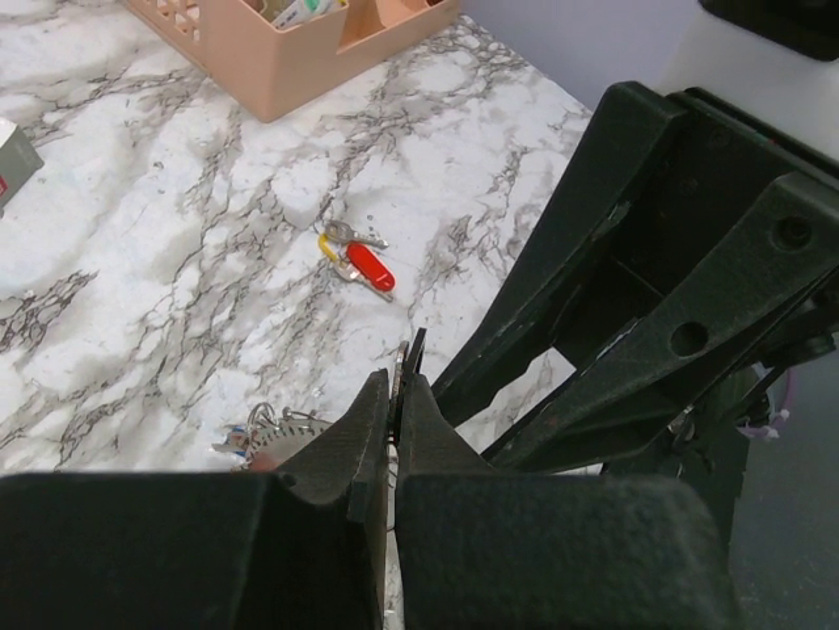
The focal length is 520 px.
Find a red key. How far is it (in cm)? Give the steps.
Pixel: (365, 261)
Edge pixels: (349, 244), (391, 289)
Span in the image = sqrt((391 - 349)**2 + (289 - 244)**2) = 62 px
Real span ~ 5.0 cm
Distance = focal length * real span / span in the image = 520 * 5.0 / 62 = 41.9 cm
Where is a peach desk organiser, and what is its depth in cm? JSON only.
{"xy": [272, 68], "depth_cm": 39.6}
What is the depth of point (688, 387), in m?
0.147
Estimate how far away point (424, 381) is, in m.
0.139
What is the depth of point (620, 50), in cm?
61.4
